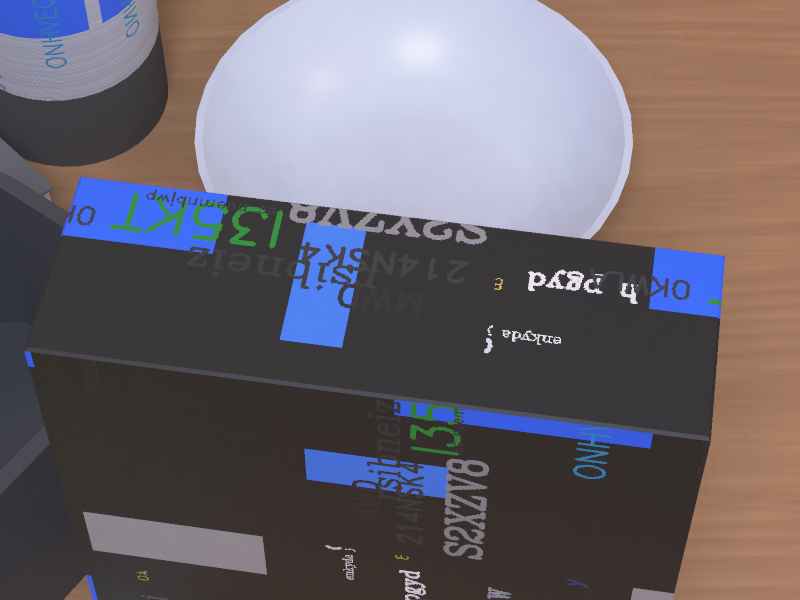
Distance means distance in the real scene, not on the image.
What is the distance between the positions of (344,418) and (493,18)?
0.342 metres

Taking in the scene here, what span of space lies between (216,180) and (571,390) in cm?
29.3

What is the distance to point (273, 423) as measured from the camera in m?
0.507

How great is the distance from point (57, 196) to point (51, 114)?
0.035 m

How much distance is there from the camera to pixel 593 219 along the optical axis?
739mm

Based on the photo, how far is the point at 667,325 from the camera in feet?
1.644

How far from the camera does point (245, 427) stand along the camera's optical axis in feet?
1.677

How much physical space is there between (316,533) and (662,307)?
0.119m

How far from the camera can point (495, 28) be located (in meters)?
0.807

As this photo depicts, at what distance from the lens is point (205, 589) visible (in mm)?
590

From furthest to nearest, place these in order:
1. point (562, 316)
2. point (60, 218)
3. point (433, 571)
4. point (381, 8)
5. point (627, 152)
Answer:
1. point (381, 8)
2. point (627, 152)
3. point (60, 218)
4. point (433, 571)
5. point (562, 316)

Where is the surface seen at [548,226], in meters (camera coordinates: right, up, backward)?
(0.057, 0.028, -0.765)

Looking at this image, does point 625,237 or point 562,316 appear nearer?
point 562,316

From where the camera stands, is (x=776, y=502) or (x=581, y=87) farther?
(x=581, y=87)

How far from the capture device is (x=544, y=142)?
79.3cm

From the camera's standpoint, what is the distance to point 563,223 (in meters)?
0.761

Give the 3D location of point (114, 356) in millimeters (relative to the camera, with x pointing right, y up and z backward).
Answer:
(-71, -14, -496)
